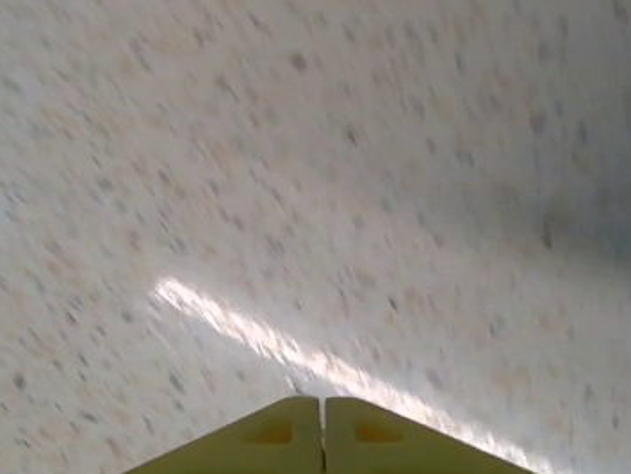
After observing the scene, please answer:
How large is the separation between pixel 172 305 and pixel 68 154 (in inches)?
2.24

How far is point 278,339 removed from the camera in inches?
7.55

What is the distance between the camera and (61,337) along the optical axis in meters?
0.219

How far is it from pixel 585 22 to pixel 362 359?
0.098 meters

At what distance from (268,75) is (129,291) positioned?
7.6 cm

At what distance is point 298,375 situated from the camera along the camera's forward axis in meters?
0.191

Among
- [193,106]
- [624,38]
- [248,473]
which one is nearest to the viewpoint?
[248,473]

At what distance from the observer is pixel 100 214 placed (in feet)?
0.686

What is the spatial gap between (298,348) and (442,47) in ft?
0.284

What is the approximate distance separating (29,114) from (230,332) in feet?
0.308

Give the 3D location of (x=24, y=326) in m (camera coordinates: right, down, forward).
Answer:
(-0.093, 0.028, 0.225)

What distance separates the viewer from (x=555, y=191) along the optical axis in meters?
0.161

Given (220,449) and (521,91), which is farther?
(521,91)

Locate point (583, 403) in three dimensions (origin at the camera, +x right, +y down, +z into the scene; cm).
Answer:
(6.2, 3.8, 16.5)

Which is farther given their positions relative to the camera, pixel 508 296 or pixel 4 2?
pixel 4 2

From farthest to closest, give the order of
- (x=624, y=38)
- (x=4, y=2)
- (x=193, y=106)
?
(x=4, y=2) → (x=193, y=106) → (x=624, y=38)

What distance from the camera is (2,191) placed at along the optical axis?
22.2 cm

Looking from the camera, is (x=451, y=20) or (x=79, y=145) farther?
(x=79, y=145)

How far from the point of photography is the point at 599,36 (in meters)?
0.153

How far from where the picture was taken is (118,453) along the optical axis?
0.708 ft

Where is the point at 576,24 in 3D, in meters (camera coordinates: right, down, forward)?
(0.059, -0.048, 0.155)

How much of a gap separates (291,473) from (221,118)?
0.132 m

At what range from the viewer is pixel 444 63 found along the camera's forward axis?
0.167 meters
